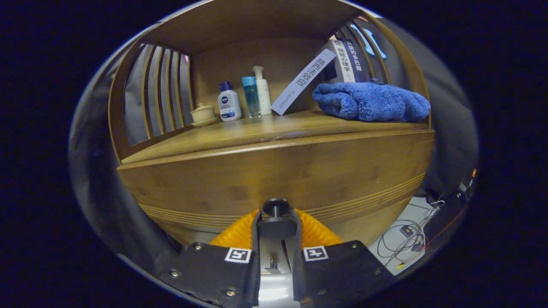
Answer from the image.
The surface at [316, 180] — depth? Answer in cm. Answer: Roughly 13.3 centimetres.
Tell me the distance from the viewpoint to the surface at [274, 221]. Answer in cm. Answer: Roughly 10.4 centimetres.
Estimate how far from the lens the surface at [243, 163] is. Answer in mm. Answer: Roughly 122 millimetres.
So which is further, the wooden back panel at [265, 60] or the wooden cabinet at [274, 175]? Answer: The wooden back panel.
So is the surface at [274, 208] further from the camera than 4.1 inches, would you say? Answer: Yes.
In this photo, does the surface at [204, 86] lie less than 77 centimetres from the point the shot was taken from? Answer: Yes.
